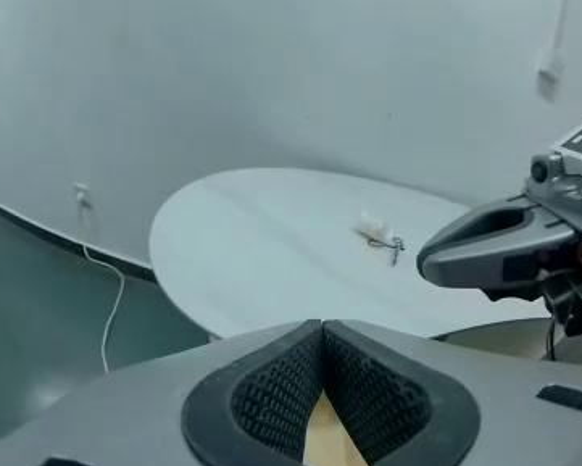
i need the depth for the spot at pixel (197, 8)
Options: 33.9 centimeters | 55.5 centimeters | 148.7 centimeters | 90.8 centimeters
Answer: 55.5 centimeters
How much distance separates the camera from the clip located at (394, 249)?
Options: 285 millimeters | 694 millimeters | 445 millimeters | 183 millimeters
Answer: 445 millimeters
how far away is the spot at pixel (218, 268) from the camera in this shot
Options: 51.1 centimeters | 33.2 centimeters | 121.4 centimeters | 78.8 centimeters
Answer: 33.2 centimeters
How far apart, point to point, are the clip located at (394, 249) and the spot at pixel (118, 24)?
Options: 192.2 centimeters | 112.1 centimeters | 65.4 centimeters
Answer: 112.1 centimeters
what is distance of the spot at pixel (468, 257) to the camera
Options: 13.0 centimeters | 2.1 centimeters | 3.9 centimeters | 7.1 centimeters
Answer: 13.0 centimeters
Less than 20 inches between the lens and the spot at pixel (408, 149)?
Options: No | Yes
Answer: No
